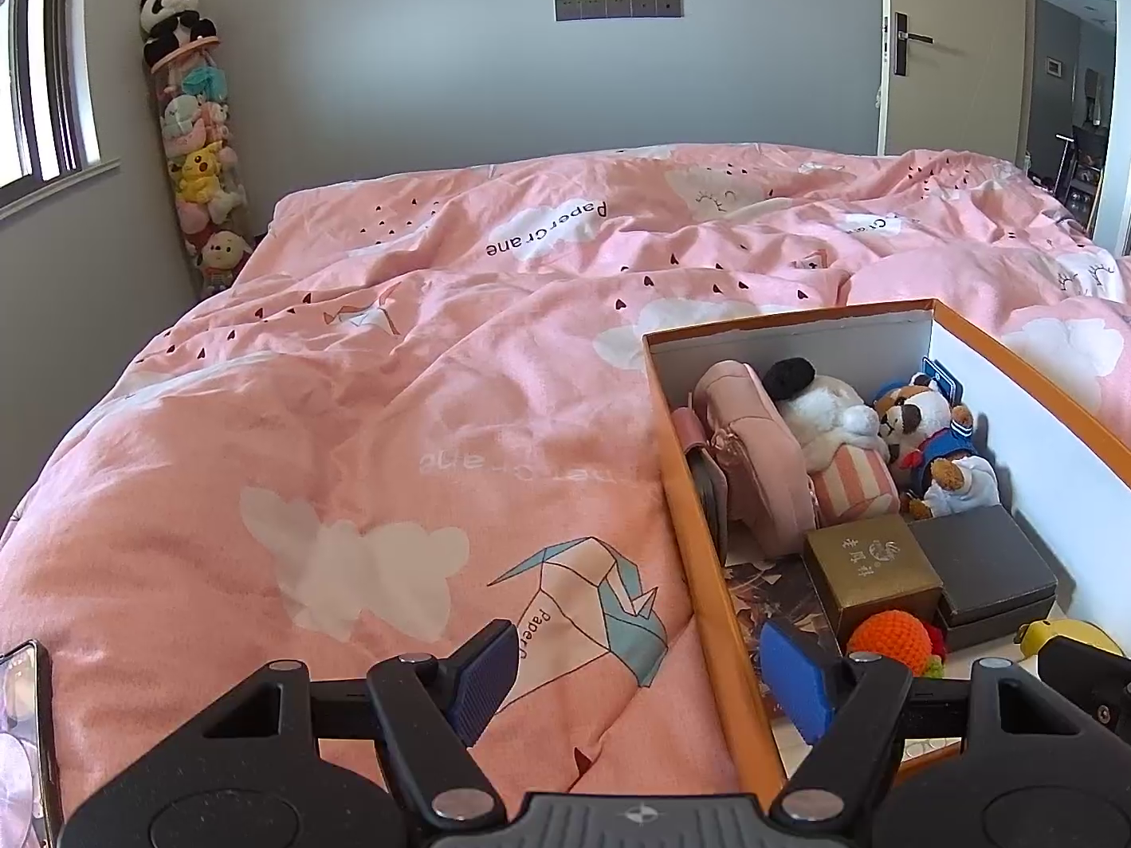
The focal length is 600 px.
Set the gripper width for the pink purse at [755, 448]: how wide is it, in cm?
4.5 cm
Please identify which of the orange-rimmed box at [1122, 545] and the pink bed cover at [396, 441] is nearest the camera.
the orange-rimmed box
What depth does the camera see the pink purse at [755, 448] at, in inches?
12.3 in
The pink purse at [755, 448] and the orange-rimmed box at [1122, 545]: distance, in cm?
20.9 cm
